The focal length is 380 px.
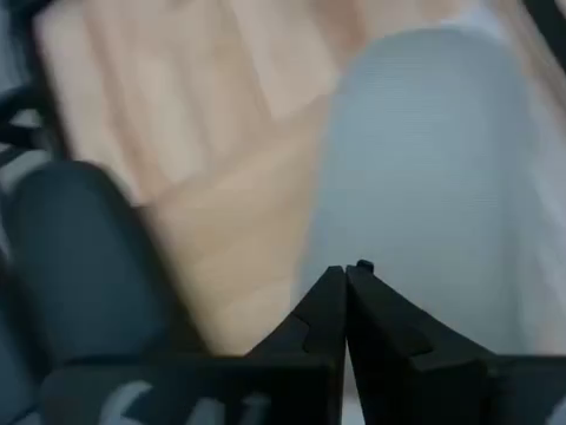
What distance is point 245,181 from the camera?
22.3 cm

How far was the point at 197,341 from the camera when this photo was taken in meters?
0.211

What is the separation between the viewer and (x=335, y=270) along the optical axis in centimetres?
9.9

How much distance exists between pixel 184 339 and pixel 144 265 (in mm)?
50

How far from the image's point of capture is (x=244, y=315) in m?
0.210

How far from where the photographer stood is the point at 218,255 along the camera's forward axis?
0.222 metres

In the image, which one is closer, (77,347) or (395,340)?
(395,340)

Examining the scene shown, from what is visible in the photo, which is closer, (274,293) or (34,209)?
(274,293)

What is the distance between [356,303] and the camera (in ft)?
0.273

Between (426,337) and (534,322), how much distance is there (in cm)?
13.3

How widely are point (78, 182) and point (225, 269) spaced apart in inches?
4.61

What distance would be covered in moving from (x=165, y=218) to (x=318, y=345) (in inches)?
7.72

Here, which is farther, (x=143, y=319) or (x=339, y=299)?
(x=143, y=319)

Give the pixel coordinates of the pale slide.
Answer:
(405, 255)

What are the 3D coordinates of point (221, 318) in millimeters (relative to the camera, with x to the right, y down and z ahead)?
(-34, 58, 212)

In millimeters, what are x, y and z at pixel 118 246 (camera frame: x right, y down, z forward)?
(-97, 20, 233)

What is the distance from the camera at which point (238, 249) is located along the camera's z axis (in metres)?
0.217

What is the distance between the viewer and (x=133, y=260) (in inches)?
8.99
